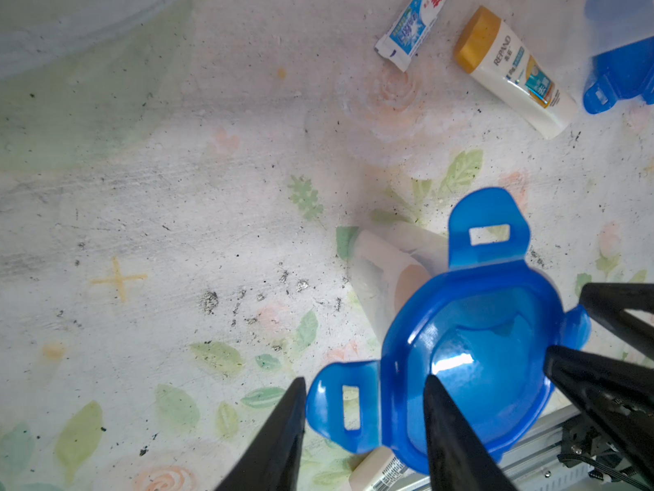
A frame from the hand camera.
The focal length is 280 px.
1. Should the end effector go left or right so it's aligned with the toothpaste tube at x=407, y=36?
Right, as far as I can tell.
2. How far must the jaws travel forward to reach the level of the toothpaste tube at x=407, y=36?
Still 18.7 cm.
